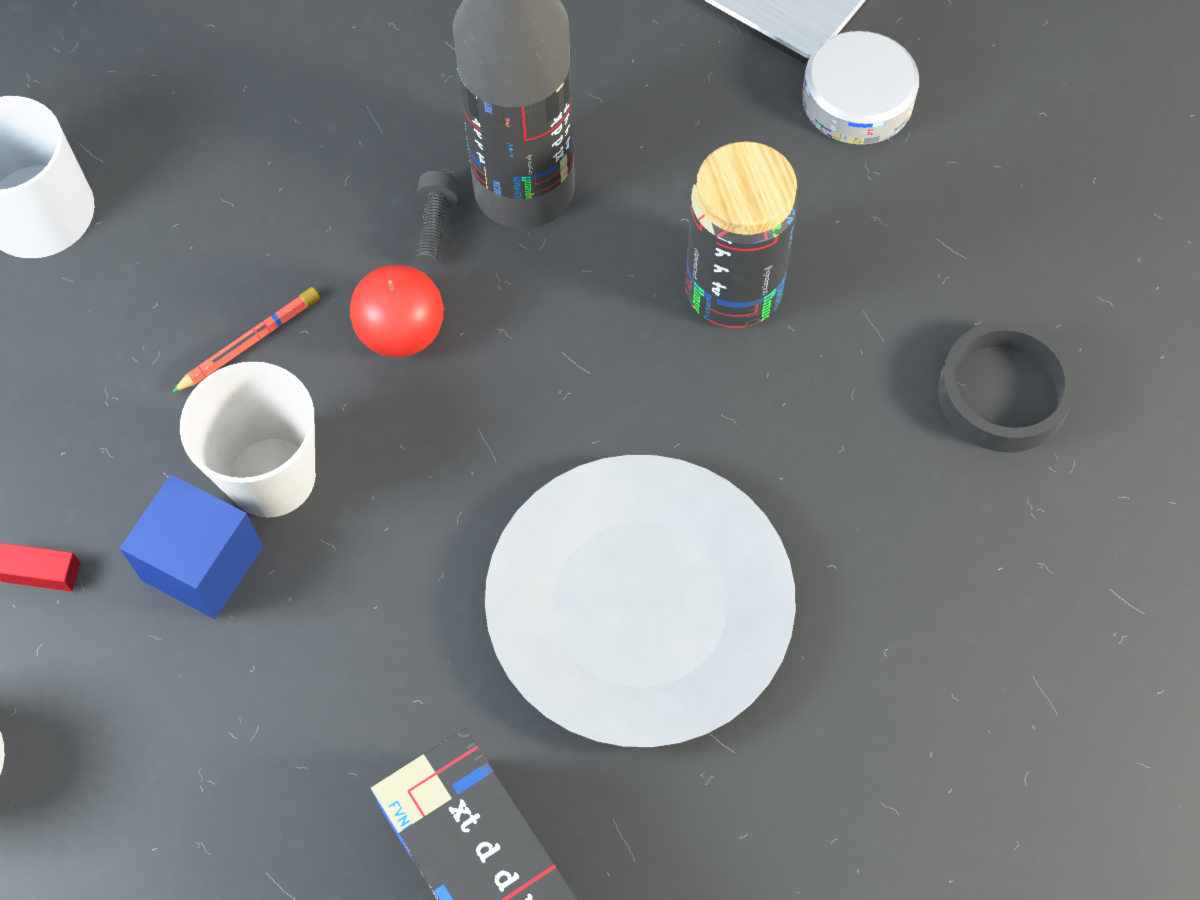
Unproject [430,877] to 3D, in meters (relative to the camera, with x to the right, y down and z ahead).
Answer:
(-0.099, 0.249, 1.019)

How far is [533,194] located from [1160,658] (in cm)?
53.6

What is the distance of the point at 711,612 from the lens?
116.1 centimetres

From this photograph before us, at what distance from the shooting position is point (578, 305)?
1.265 meters

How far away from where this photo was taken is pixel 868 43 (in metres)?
1.319

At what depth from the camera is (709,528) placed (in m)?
1.181

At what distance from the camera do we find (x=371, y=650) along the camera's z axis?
1156 millimetres

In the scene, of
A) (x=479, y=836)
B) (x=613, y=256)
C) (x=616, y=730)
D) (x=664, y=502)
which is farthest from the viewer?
(x=613, y=256)

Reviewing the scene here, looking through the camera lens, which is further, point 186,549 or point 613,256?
point 613,256

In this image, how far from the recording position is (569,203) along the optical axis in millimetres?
1301

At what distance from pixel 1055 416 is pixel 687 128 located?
356 mm

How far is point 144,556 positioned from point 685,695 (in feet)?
1.180

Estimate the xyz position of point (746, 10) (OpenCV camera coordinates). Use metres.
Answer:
(0.114, -0.343, 1.362)

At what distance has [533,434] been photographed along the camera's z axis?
1222mm

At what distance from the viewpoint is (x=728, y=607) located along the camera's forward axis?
116.2 cm

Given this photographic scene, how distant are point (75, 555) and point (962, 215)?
26.71 inches

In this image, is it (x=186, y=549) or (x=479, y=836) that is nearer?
(x=479, y=836)
